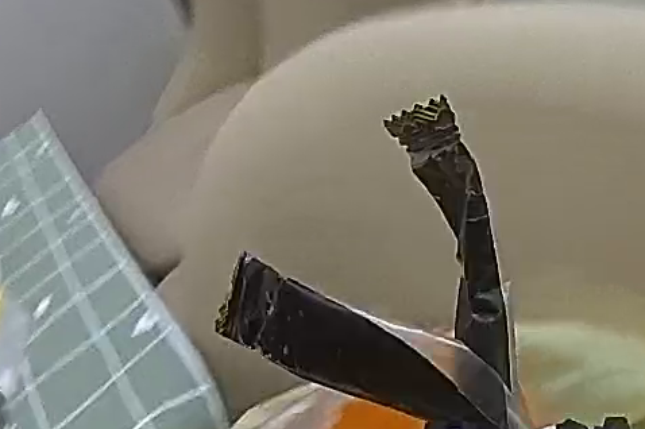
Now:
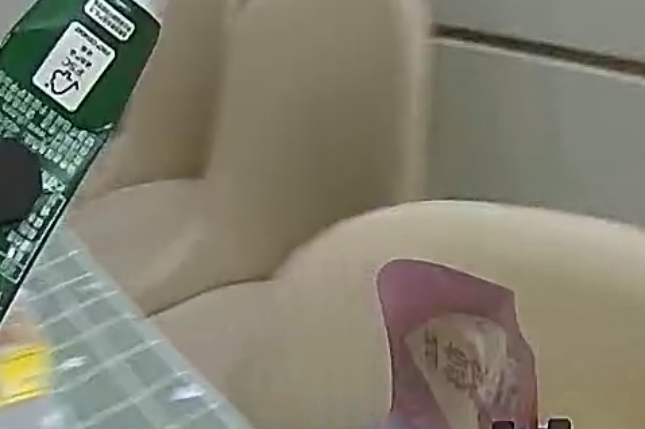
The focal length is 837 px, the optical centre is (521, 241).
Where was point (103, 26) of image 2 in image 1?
moved
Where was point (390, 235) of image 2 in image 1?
[309, 78]
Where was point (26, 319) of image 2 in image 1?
out of view
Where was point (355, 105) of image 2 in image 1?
out of view
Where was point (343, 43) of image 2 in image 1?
out of view
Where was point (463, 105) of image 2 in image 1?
out of view
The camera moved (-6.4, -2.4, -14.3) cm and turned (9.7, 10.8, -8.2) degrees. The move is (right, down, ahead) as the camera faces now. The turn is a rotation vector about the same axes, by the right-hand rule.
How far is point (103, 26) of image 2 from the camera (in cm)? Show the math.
Match in image 1: it moved, so can't triangulate
Depth by eye ≈ 17.3 cm
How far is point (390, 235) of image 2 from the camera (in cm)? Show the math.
Match in image 1: (309, 78)
Lens distortion: too large to triangulate
Depth by eye ≈ 44.3 cm
